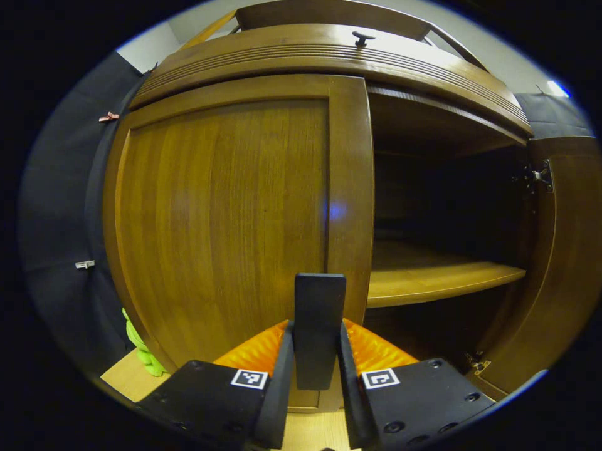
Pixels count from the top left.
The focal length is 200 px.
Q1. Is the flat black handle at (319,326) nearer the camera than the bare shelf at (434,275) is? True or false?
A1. True

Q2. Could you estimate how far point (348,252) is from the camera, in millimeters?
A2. The camera is 144 millimeters from point (348,252).

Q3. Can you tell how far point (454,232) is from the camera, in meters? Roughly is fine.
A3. It's roughly 0.33 meters from the lens.

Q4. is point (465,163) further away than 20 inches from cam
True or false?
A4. False

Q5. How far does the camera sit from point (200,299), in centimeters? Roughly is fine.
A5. Maybe 16 centimeters.

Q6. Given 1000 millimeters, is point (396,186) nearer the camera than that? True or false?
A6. True

